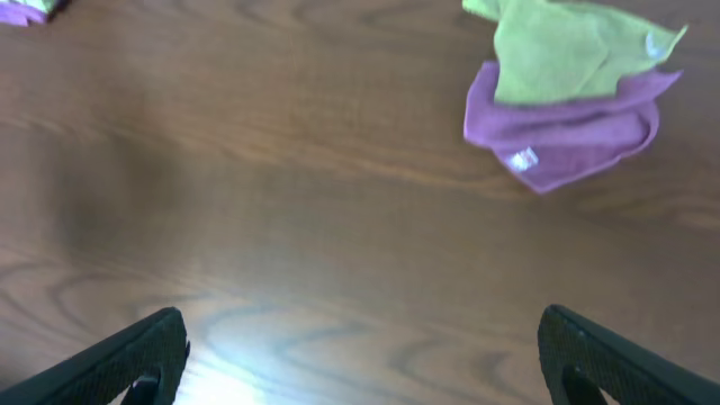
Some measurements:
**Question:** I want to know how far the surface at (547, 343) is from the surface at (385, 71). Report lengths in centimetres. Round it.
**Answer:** 48 cm

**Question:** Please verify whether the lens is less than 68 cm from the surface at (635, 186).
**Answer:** yes

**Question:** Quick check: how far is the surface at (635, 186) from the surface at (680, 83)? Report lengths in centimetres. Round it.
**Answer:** 16 cm

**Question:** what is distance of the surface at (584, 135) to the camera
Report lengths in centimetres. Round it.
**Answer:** 43 cm

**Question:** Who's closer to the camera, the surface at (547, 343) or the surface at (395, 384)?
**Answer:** the surface at (547, 343)

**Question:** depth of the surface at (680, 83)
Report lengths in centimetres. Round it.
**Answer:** 47 cm

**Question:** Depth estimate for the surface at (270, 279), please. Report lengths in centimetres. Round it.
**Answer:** 45 cm

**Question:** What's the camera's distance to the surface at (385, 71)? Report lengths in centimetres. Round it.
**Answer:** 51 cm

